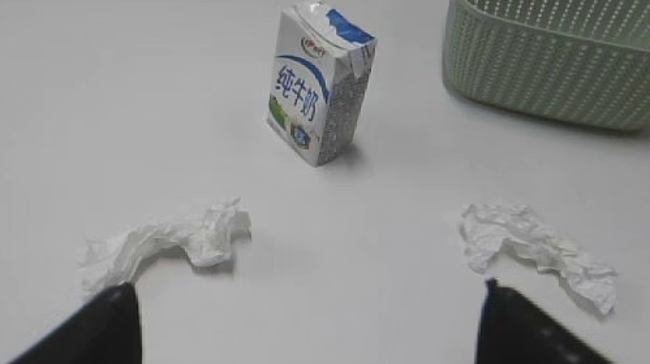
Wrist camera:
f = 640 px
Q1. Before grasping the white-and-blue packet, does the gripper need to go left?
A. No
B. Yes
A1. A.

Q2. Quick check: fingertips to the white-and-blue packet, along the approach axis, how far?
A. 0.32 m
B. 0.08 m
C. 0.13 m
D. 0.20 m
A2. A.

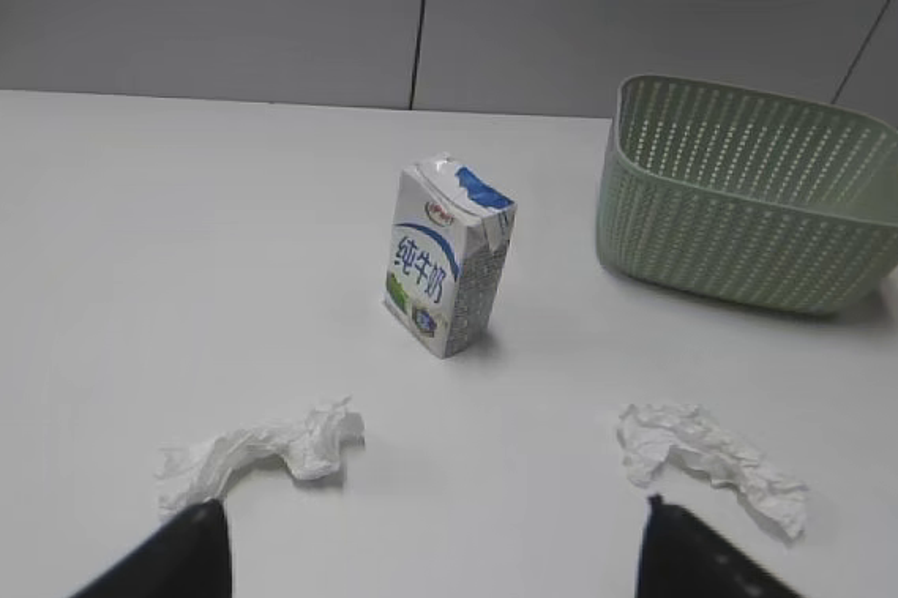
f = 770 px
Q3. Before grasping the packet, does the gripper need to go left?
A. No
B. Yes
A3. A.

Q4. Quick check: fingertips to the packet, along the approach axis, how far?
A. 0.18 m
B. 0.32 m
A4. B.

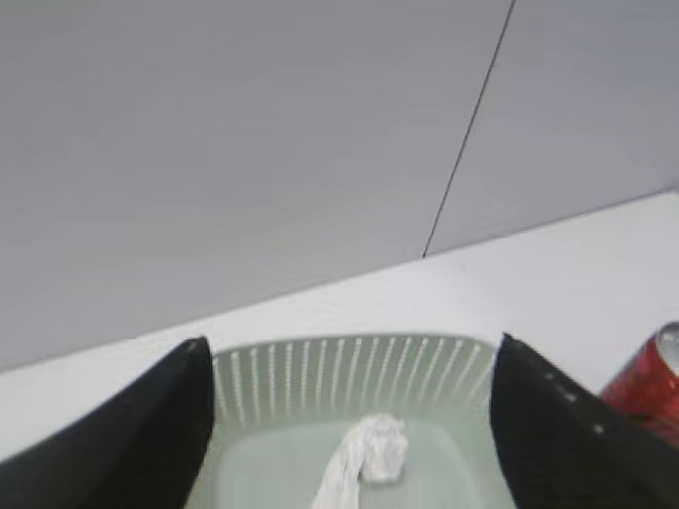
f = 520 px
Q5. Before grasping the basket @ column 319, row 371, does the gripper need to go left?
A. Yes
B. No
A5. A.

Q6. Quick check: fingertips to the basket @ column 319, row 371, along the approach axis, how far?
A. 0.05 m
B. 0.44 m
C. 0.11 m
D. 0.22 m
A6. D.

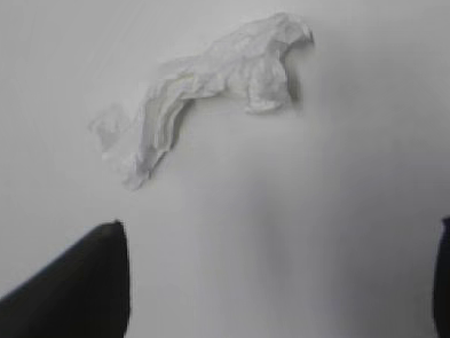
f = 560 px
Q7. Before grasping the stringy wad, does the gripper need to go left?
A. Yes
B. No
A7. A.

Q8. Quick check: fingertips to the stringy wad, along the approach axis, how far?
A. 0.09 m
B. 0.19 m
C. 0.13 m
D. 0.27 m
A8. C.

